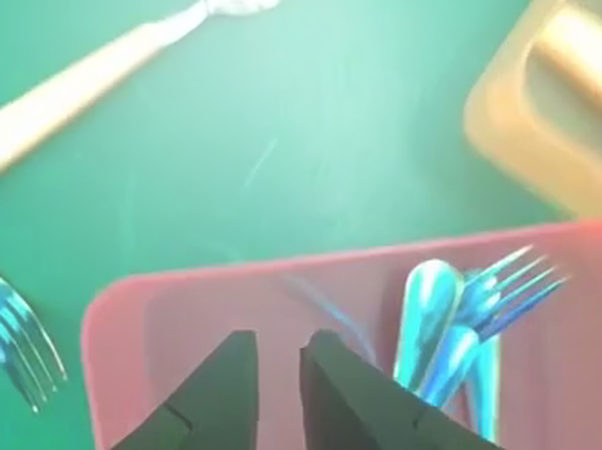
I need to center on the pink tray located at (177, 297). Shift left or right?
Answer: Left
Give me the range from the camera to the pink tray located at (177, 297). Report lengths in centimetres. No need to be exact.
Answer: 25 centimeters
